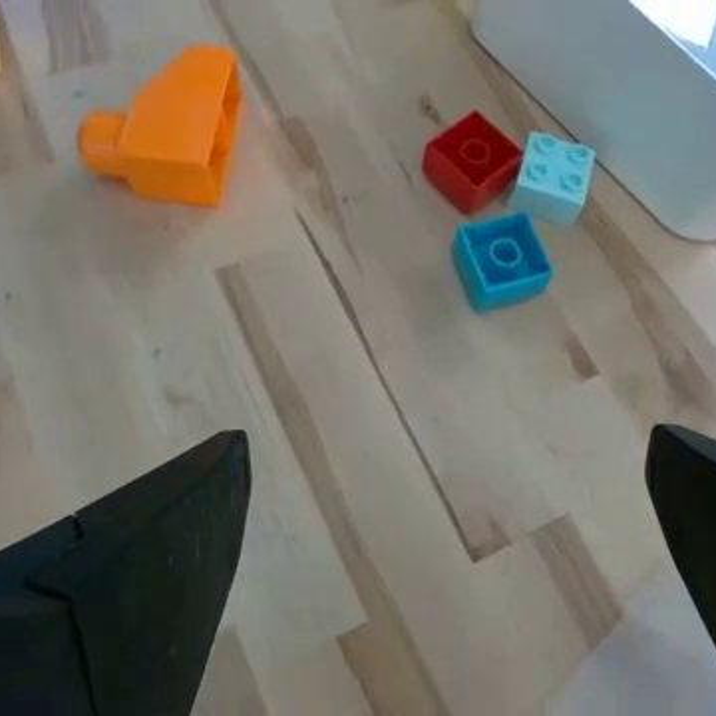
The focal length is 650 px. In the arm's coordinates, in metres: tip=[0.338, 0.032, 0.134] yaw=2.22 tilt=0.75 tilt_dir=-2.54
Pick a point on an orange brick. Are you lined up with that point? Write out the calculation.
Orange brick: at (160, 146)
Spot straight below the gripper: (414, 551)
Error right in the picture ≈ -0.105 m
Error up in the picture ≈ 0.153 m
Picture right, in the arm's axes = (cos(yaw), sin(yaw)) = (cos(2.22), sin(2.22)) = (-0.605, 0.797)
Picture up, in the arm's axes = (-sin(yaw), cos(yaw)) = (-0.797, -0.605)
Move = error right × picture right + error up × picture up = -0.105 × (-0.605, 0.797) + 0.153 × (-0.797, -0.605) = (-0.058, -0.176) m
New position = tip + move = (0.338, 0.032) + (-0.058, -0.176) = (0.280, -0.144) m
Length of the move = √((-0.058)² + (-0.176)²) = 0.185 m
Lined up (within 0.02 m)? 0.185 ≥ 0.02, so no
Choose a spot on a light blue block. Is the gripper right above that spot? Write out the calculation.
Light blue block: at (549, 195)
Spot straight below the gripper: (414, 551)
Error right in the picture ≈ 0.060 m
Error up in the picture ≈ 0.150 m
Picture right, in the arm's axes = (cos(yaw), sin(yaw)) = (cos(2.22), sin(2.22)) = (-0.605, 0.797)
Picture up, in the arm's axes = (-sin(yaw), cos(yaw)) = (-0.797, -0.605)
Move = error right × picture right + error up × picture up = 0.060 × (-0.605, 0.797) + 0.150 × (-0.797, -0.605) = (-0.156, -0.043) m
New position = tip + move = (0.338, 0.032) + (-0.156, -0.043) = (0.182, -0.011) m
Length of the move = √((-0.156)² + (-0.043)²) = 0.162 m
Lined up (within 0.02 m)? 0.162 ≥ 0.02, so no
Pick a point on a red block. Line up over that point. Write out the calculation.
Red block: at (470, 156)
Spot straight below the gripper: (414, 551)
Error right in the picture ≈ 0.025 m
Error up in the picture ≈ 0.170 m
Picture right, in the arm's axes = (cos(yaw), sin(yaw)) = (cos(2.22), sin(2.22)) = (-0.605, 0.797)
Picture up, in the arm's axes = (-sin(yaw), cos(yaw)) = (-0.797, -0.605)
Move = error right × picture right + error up × picture up = 0.025 × (-0.605, 0.797) + 0.170 × (-0.797, -0.605) = (-0.151, -0.083) m
New position = tip + move = (0.338, 0.032) + (-0.151, -0.083) = (0.187, -0.051) m
Length of the move = √((-0.151)² + (-0.083)²) = 0.172 m
Lined up to begin with (within 0.02 m)? 0.172 ≥ 0.02, so no
